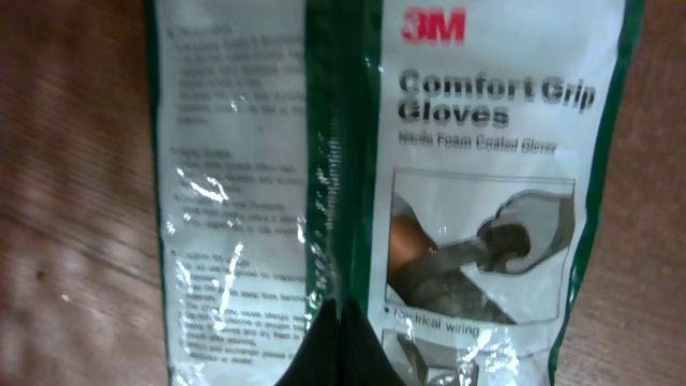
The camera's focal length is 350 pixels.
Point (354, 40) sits 8.9 cm from the camera.
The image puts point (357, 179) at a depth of 9.5 cm.
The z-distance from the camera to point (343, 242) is 10.0 cm.
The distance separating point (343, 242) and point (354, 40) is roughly 5.5 cm.
